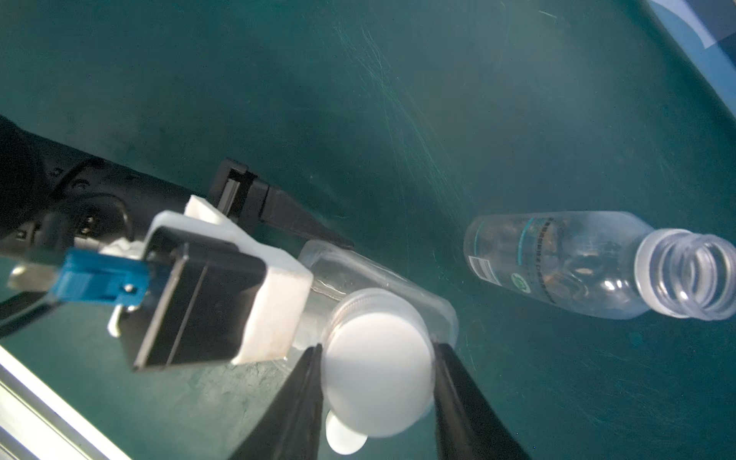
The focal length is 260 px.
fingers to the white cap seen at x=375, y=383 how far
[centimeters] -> 1.0 cm from the fingertips.
